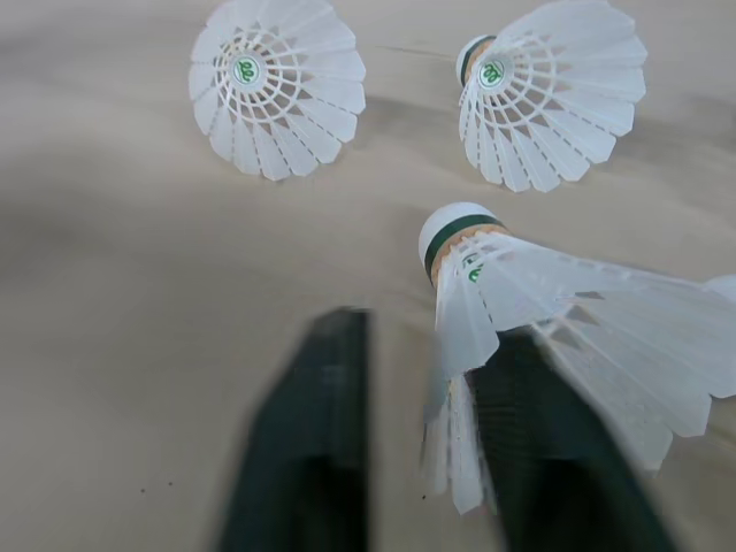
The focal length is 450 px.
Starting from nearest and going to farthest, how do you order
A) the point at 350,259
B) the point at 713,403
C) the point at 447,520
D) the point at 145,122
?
the point at 447,520
the point at 713,403
the point at 350,259
the point at 145,122

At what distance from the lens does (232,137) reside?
0.549 ft

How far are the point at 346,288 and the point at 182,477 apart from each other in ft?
0.204

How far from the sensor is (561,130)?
15.7cm

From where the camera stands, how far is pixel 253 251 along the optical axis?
0.460 feet

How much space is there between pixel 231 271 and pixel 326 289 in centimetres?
3.0

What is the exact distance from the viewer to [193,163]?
17.4 centimetres

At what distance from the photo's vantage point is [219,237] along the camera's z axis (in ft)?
0.475

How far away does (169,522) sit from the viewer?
0.290 ft

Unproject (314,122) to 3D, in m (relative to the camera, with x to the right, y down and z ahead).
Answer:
(-0.022, -0.059, 0.172)

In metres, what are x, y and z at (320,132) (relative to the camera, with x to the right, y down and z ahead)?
(-0.019, -0.055, 0.171)

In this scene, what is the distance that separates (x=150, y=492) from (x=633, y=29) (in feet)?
0.618

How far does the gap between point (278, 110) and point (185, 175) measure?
0.043m

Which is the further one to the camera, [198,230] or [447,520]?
[198,230]

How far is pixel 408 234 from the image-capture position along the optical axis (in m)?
0.144

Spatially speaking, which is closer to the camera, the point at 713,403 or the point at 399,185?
the point at 713,403

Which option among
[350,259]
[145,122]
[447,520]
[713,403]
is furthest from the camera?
[145,122]

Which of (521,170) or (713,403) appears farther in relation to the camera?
(521,170)

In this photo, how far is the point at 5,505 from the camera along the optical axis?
9.3cm

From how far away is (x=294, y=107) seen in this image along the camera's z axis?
0.173 metres

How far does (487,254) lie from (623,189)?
7.7 cm

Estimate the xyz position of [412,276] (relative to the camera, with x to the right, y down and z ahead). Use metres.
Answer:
(0.012, 0.000, 0.132)

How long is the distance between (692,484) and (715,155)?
128 millimetres
